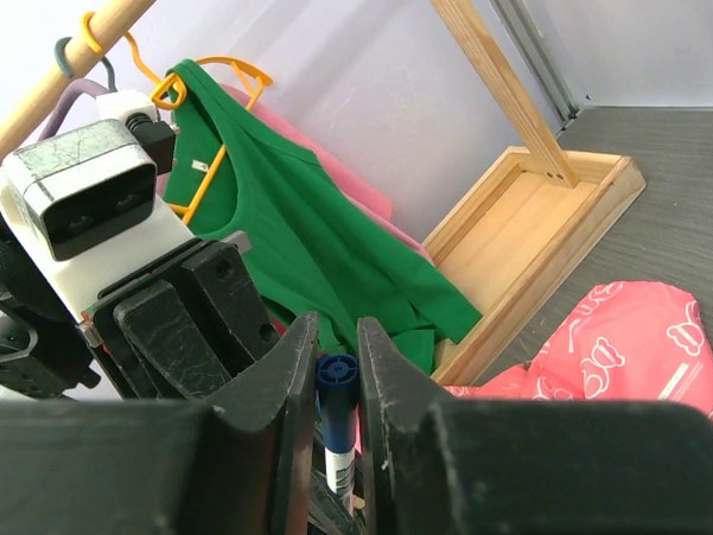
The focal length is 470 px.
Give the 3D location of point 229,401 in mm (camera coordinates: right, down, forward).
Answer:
(-22, 23, 79)

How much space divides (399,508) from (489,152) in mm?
860

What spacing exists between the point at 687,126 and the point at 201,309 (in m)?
0.717

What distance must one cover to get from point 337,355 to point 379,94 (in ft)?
2.238

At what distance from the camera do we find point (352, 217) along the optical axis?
607mm

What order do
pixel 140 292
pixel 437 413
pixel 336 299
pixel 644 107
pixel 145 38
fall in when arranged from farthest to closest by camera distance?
1. pixel 644 107
2. pixel 145 38
3. pixel 336 299
4. pixel 140 292
5. pixel 437 413

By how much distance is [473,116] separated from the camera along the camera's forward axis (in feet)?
2.674

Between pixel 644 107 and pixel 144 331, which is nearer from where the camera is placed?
pixel 144 331

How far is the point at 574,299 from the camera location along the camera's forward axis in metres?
0.582

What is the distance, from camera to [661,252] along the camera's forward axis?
54.7 cm

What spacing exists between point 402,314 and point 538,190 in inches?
12.00

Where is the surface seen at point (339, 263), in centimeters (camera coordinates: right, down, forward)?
(-2.3, -0.5, 62.6)

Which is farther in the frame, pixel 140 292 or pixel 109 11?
pixel 109 11

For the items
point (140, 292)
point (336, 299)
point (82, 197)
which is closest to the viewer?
point (82, 197)

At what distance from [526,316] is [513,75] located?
31.1cm

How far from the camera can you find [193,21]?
61.6 cm

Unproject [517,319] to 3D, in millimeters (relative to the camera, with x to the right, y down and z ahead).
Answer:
(206, 67, 598)

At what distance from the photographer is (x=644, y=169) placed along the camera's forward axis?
0.643m

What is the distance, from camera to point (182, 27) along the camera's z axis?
613 millimetres

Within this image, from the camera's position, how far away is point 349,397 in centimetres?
12.6

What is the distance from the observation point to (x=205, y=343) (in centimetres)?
18.1

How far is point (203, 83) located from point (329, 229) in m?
0.228

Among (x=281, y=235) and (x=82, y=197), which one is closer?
(x=82, y=197)
